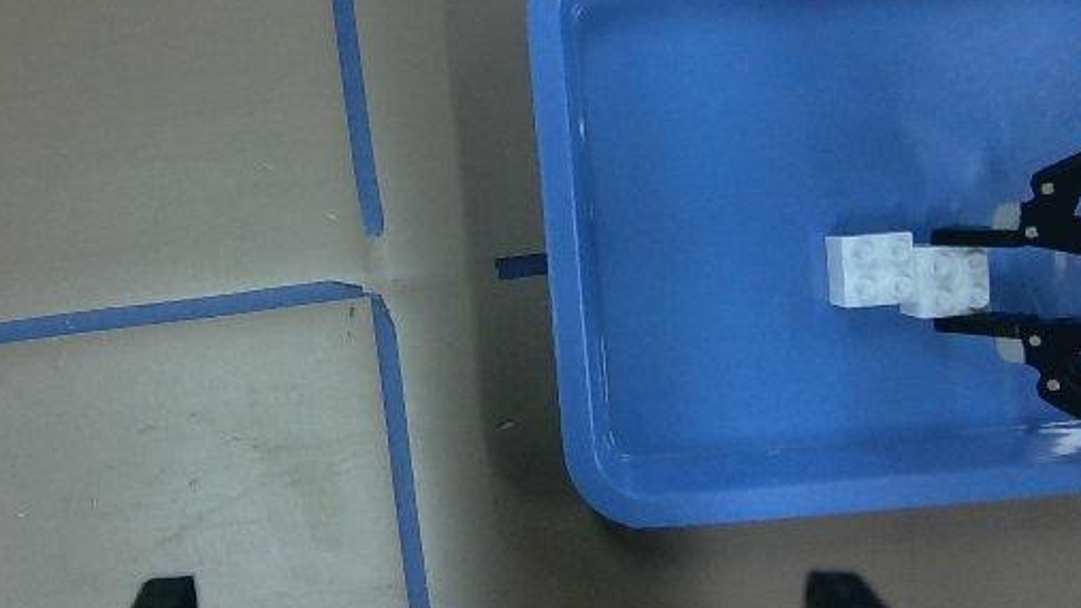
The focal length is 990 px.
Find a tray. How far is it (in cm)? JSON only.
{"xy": [762, 86], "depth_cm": 46.1}
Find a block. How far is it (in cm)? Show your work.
Location: (866, 263)
Opposite edges: (868, 236), (871, 306)
Span in pixels = sqrt((871 - 868)^2 + (306 - 236)^2) = 70 px
True span: about 3.2 cm
Distance = focal length * true span / span in pixels = 990 * 3.2 / 70 = 45.3 cm
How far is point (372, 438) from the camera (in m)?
0.47
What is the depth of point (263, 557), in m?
0.47
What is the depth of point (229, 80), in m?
0.47
